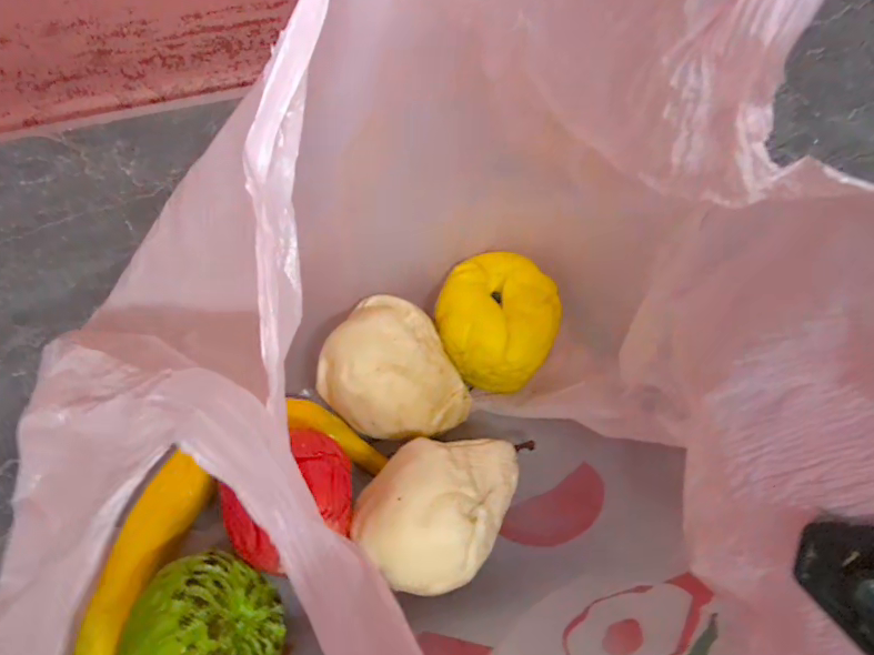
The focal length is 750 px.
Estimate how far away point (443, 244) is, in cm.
40.6
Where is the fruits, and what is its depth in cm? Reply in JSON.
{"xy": [387, 368], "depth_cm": 39.0}
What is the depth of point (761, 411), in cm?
18.9
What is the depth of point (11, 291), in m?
0.495
